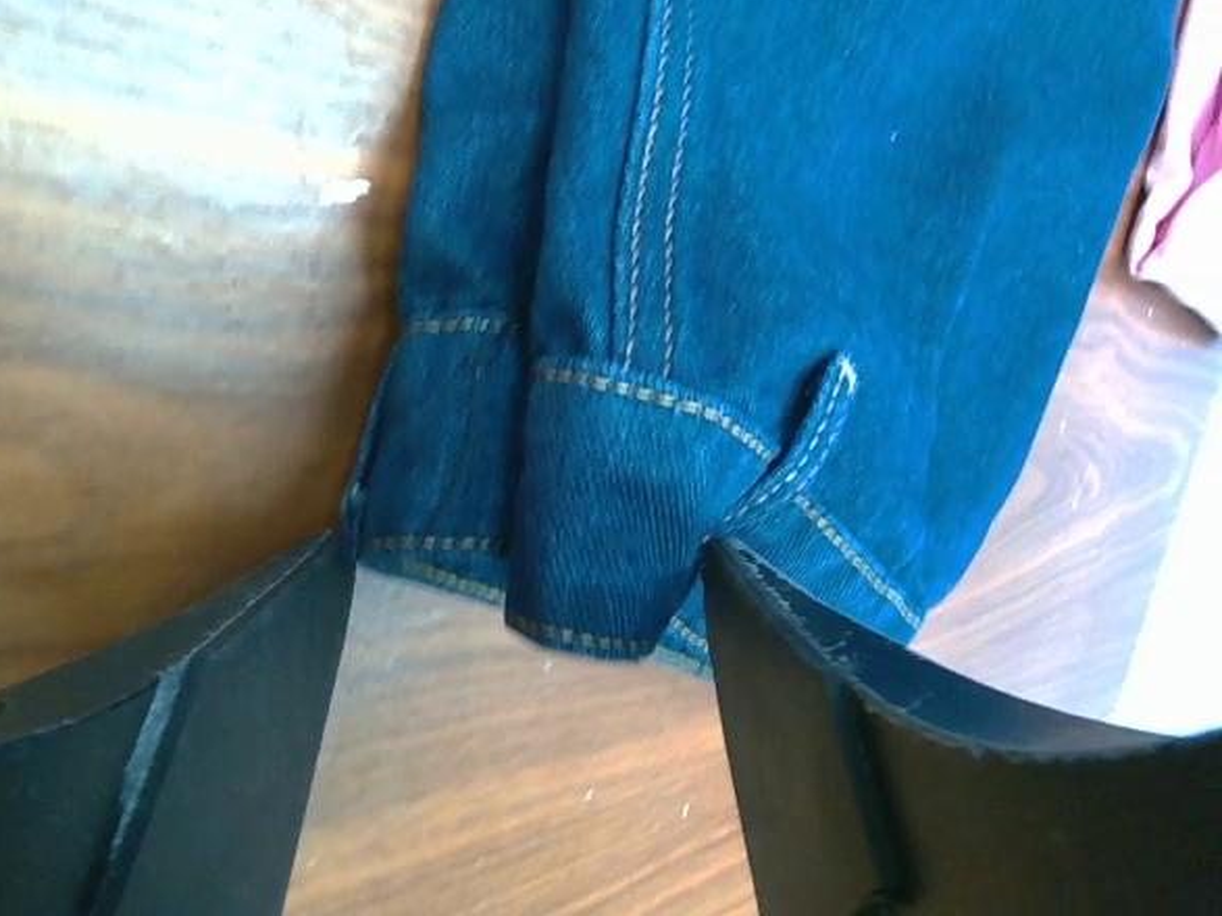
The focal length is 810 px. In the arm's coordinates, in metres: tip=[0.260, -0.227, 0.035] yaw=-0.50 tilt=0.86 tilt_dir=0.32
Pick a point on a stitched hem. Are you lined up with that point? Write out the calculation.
Stitched hem: at (608, 542)
Spot straight below the gripper: (524, 557)
Gap right in the picture ≈ 0.001 m
Gap up in the picture ≈ 0.010 m
Picture right, in the arm's axes = (cos(yaw), sin(yaw)) = (cos(-0.50), sin(-0.50)) = (0.878, -0.479)
Picture up, in the arm's axes = (-sin(yaw), cos(yaw)) = (0.479, 0.878)
Move = gap right * picture right + gap up * picture up = 0.001 * (0.878, -0.479) + 0.010 * (0.479, 0.878) = (0.006, 0.008) m
Goal = tip + move = (0.260, -0.227) + (0.006, 0.008) = (0.266, -0.219) m
Distance to move = sqrt(0.006^2 + 0.008^2) = 0.010 m
Lined up (within 0.02 m)? 0.010 < 0.02, so yes
